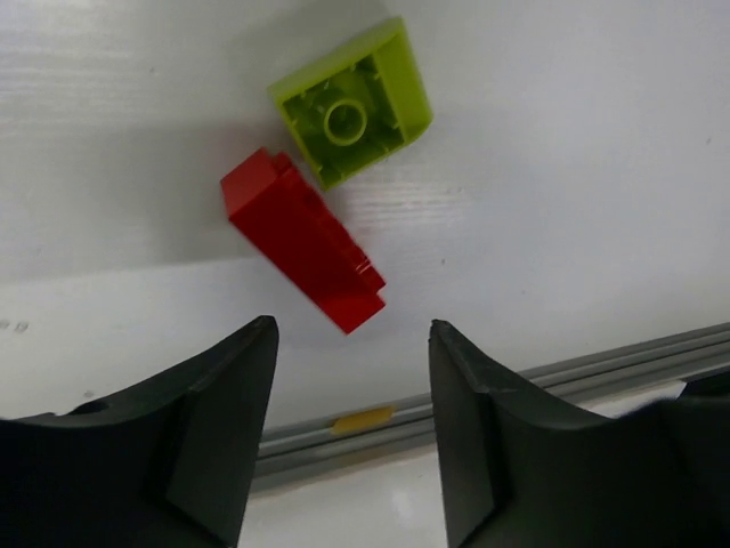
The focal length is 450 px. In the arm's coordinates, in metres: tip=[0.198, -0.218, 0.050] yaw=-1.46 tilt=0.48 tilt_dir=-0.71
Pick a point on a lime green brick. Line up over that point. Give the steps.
Lime green brick: at (354, 107)
Where the gripper would land: (336, 309)
Gap right in the image ~ 0.009 m
Gap up in the image ~ 0.066 m
Image right, in the arm's axes = (cos(yaw), sin(yaw)) = (cos(-1.46), sin(-1.46)) = (0.111, -0.994)
Image up, in the arm's axes = (-sin(yaw), cos(yaw)) = (0.994, 0.111)
Move = gap right * image right + gap up * image up = 0.009 * (0.111, -0.994) + 0.066 * (0.994, 0.111) = (0.067, -0.002) m
New position = tip + move = (0.198, -0.218) + (0.067, -0.002) = (0.265, -0.220) m
Distance to move = sqrt(0.067**2 + (-0.002)**2) = 0.067 m
Lined up before the move (within 0.02 m)? 0.067 >= 0.02, so no
